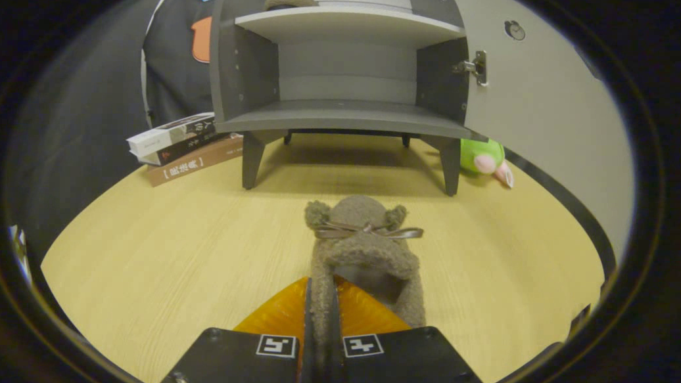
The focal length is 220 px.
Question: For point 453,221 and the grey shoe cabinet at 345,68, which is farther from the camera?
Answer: The grey shoe cabinet at 345,68

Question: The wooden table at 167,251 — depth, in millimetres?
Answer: ~184 mm

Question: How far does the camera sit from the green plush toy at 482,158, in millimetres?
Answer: ~350 mm

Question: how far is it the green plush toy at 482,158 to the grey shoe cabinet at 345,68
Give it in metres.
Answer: ~0.370 m

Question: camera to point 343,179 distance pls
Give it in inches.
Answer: ~14.1 in

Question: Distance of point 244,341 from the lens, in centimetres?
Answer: ~5.6 cm

